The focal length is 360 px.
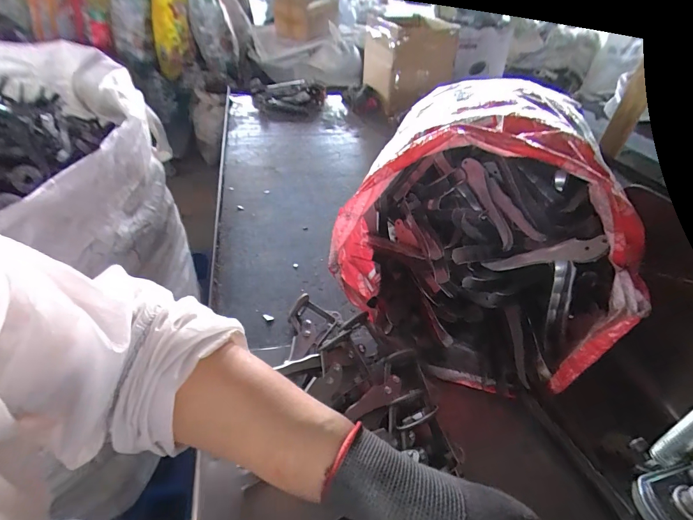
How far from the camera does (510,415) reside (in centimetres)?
39.2

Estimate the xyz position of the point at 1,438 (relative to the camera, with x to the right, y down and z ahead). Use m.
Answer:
(-0.168, 0.087, 0.175)

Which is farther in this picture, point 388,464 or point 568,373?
point 568,373

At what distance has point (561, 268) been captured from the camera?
0.387 m

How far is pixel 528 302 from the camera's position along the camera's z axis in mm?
425

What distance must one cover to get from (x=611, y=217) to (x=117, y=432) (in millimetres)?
415

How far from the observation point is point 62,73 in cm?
103.7

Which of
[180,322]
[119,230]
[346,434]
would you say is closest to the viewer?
[346,434]

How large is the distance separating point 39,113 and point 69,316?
77.2 centimetres

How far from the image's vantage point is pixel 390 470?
0.664 ft

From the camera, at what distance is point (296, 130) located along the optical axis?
1091 mm

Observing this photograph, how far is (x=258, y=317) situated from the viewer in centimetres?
48.9

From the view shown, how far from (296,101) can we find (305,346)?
3.543 ft

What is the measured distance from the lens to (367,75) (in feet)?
4.254

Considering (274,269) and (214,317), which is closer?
(214,317)

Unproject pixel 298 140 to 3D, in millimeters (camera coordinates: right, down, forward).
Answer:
(-134, -337, 1017)

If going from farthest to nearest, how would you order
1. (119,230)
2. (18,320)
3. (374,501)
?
(119,230), (374,501), (18,320)

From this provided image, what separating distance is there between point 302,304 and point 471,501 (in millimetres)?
306

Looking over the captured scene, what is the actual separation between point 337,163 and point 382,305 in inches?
20.58

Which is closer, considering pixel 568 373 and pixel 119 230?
pixel 568 373

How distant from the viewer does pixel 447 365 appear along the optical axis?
42.2 centimetres

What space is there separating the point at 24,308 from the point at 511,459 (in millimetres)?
421

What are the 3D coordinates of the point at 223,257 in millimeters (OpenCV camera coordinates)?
(-201, -4, 588)
